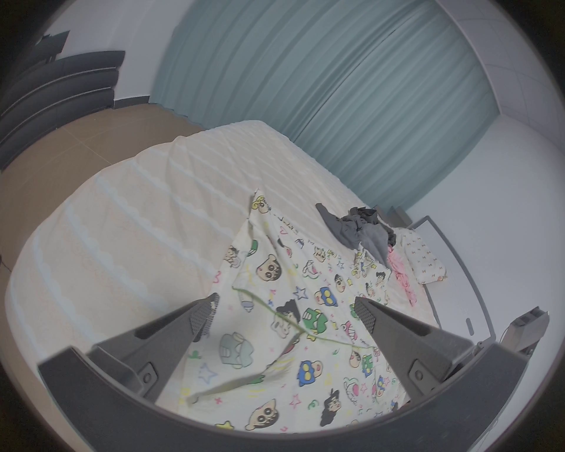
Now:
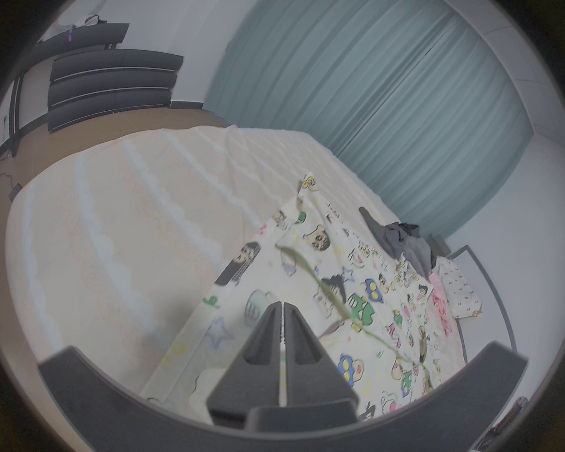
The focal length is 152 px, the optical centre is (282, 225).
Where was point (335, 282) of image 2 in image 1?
[288, 308]
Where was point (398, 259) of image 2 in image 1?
[356, 248]
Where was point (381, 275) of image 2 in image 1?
[337, 276]
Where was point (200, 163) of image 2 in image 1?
[146, 216]
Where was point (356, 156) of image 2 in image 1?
[315, 137]
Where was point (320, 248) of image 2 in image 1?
[273, 277]
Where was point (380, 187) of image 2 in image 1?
[339, 166]
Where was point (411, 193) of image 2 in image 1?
[370, 170]
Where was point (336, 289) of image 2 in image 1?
[290, 313]
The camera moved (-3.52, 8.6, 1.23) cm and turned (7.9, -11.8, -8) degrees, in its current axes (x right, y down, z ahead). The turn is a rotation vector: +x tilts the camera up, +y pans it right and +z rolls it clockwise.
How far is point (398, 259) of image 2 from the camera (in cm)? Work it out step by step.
Match in image 1: (356, 248)
Lens distortion: too large to triangulate
Estimated depth ≈ 43.5 cm
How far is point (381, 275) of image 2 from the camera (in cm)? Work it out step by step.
Match in image 1: (337, 276)
Lens distortion: too large to triangulate
Estimated depth ≈ 29.6 cm
